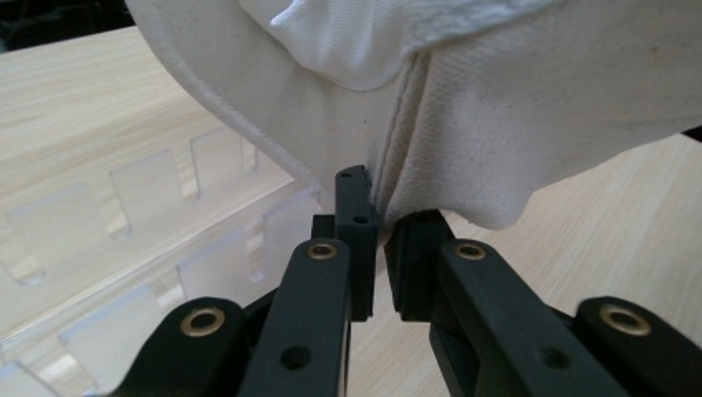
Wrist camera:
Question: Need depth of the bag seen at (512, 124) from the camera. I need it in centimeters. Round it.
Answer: 8 cm

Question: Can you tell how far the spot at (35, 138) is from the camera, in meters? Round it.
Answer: 0.26 m

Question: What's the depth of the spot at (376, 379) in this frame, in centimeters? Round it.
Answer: 18 cm

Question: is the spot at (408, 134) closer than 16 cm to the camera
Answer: yes

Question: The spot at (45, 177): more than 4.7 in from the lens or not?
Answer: yes

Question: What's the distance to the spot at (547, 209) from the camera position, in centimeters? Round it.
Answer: 27 cm

